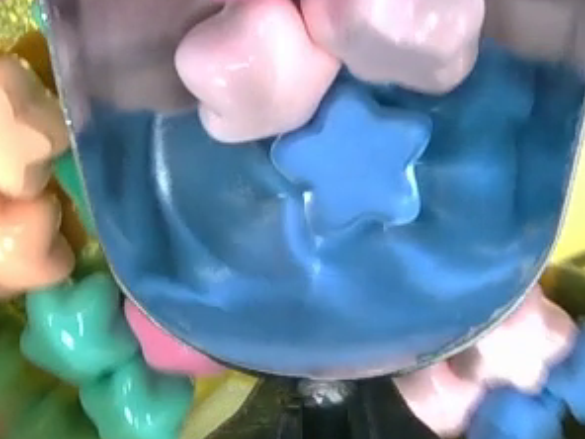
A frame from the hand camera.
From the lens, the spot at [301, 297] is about 10.4 centimeters away.
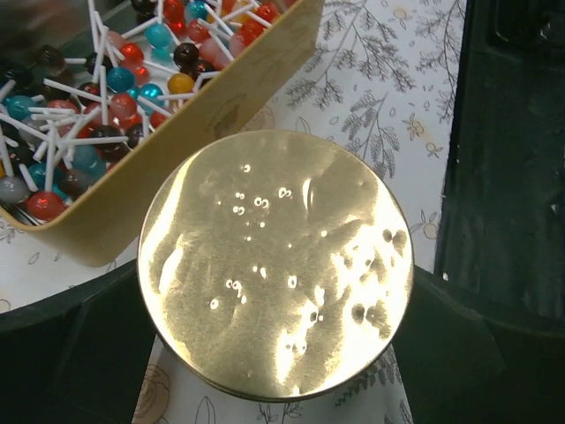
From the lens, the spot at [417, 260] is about 17.2 centimeters away.
